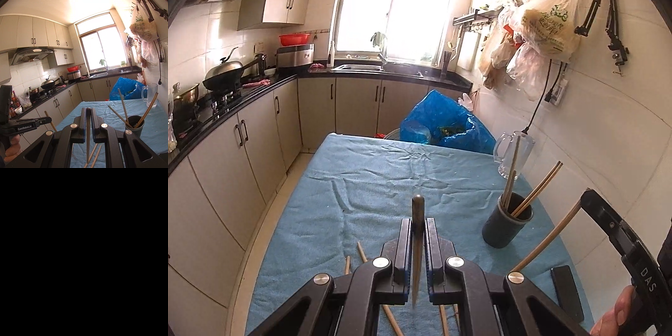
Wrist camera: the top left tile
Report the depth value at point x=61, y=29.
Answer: The camera is 6.0 ft from point x=61, y=29.
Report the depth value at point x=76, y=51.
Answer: The camera is 7.3 ft from point x=76, y=51.
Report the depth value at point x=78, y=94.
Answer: The camera is 6.1 ft from point x=78, y=94.
